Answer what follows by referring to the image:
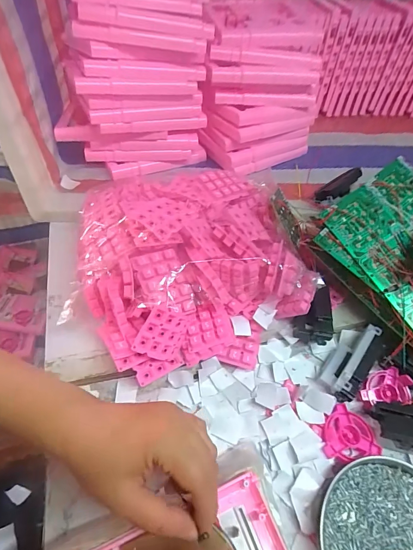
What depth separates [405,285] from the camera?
372mm

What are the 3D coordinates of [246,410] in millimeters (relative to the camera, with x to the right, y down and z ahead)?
(42, 143, 350)

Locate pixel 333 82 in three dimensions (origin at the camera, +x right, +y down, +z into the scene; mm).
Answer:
(244, -369, 639)

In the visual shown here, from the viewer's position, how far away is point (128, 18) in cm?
40.1

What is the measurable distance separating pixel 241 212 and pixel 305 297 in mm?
126

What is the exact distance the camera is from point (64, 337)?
0.368 m

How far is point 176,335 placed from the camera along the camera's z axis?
345 mm

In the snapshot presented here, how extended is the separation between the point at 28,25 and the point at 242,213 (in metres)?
0.363

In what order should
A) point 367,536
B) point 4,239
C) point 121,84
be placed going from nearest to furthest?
point 367,536 → point 121,84 → point 4,239

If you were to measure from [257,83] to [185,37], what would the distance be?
0.123 m

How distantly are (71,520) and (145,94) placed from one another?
1.589 ft

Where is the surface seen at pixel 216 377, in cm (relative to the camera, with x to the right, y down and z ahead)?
(1.0, 11.0, 36.0)

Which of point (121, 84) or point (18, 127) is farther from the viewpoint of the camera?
point (121, 84)

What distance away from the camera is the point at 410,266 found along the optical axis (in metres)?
0.377

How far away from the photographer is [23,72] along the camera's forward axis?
0.384 meters

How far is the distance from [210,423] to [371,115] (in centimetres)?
69.0

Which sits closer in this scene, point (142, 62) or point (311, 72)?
point (142, 62)

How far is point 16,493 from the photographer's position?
0.383 meters

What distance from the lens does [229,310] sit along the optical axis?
0.395m

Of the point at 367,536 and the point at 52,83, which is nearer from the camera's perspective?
the point at 367,536

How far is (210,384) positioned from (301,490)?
0.127 metres

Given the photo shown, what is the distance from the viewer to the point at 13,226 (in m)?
1.176

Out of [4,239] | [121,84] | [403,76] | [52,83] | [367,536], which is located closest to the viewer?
[367,536]
